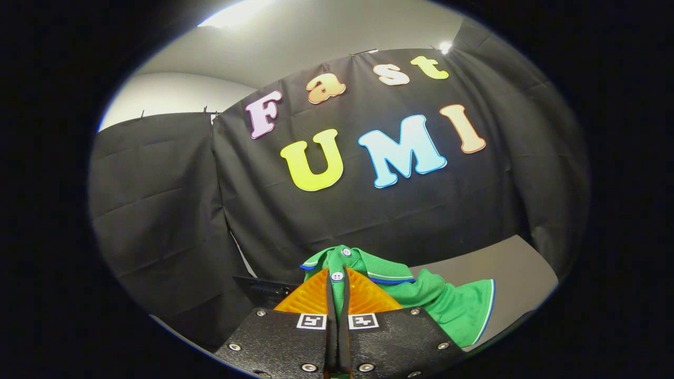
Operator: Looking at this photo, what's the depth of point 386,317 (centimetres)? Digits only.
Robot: 6.2
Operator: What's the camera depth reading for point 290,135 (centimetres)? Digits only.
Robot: 86.7
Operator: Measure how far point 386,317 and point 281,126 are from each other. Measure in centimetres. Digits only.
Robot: 103.3
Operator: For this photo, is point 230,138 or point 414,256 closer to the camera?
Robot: point 414,256
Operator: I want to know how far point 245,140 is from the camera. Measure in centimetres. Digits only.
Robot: 88.6
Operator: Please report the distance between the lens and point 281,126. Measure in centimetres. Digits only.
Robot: 86.9
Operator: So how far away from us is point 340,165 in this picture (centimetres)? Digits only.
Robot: 83.0
